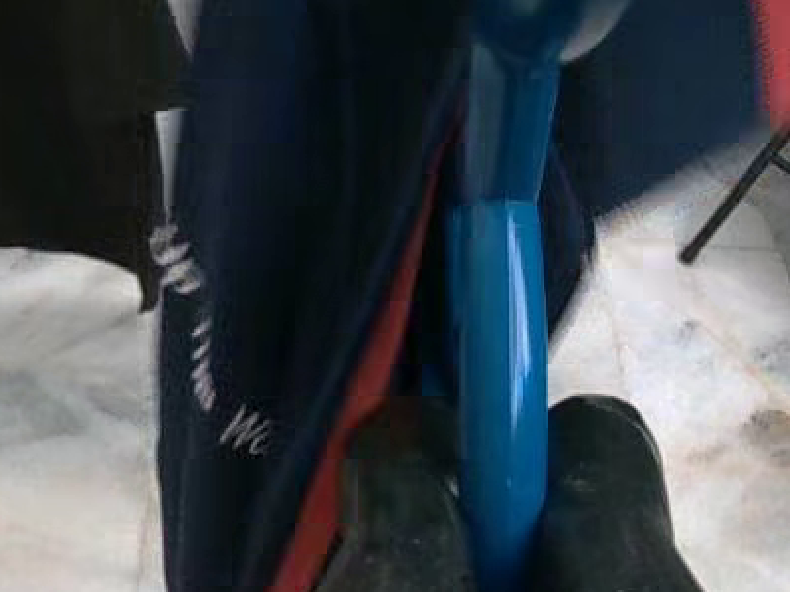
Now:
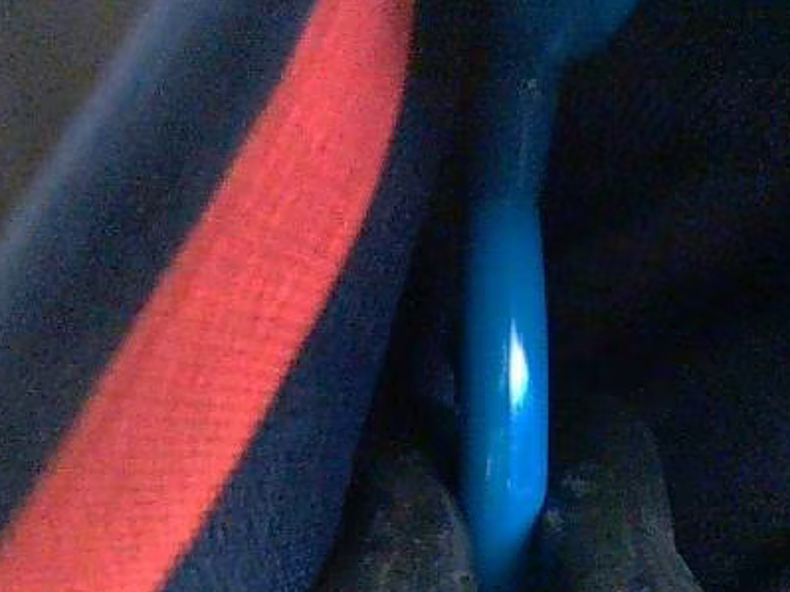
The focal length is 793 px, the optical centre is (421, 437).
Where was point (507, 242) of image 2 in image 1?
moved
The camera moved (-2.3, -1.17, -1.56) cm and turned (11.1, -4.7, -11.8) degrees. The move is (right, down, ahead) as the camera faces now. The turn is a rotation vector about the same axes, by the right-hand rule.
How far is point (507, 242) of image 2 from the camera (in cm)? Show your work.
Same point in image 1: it moved, so can't triangulate
Depth by eye ≈ 7.4 cm
